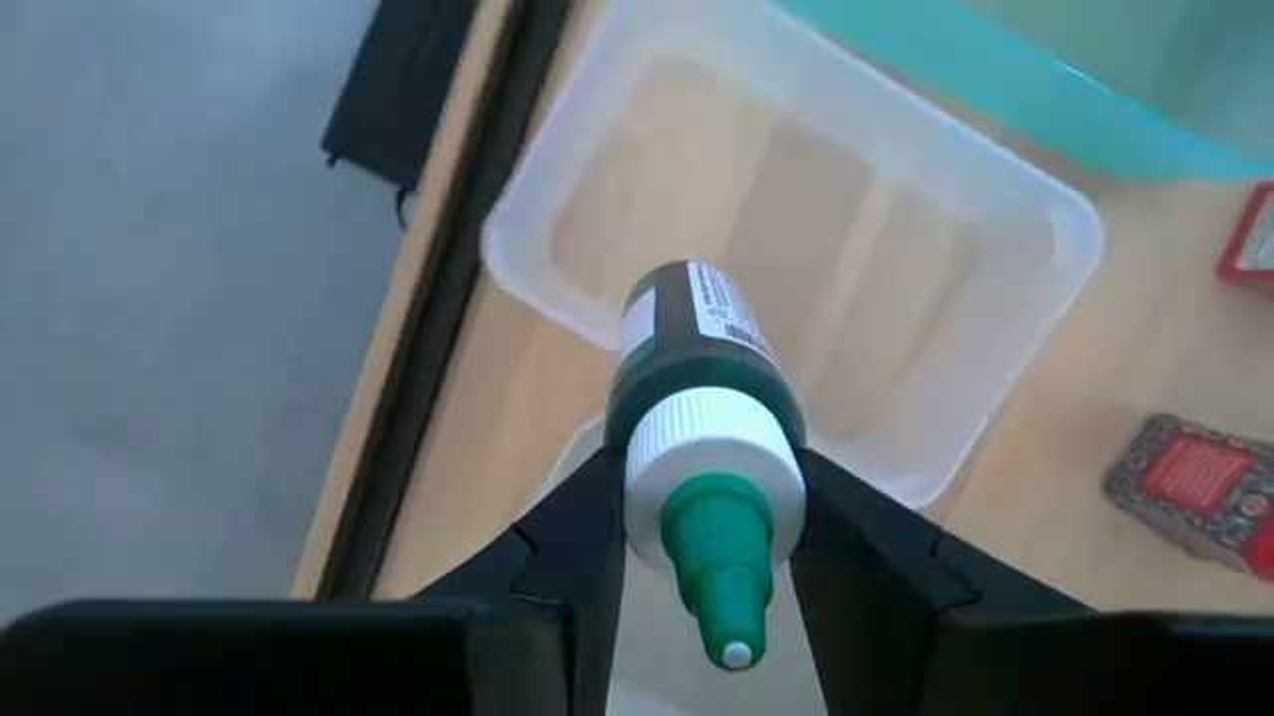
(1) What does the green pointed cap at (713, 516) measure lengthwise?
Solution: Approximately 2.3 centimetres.
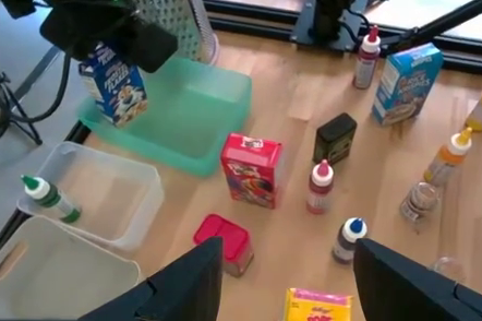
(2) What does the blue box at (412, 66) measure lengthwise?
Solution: Approximately 13.4 centimetres.
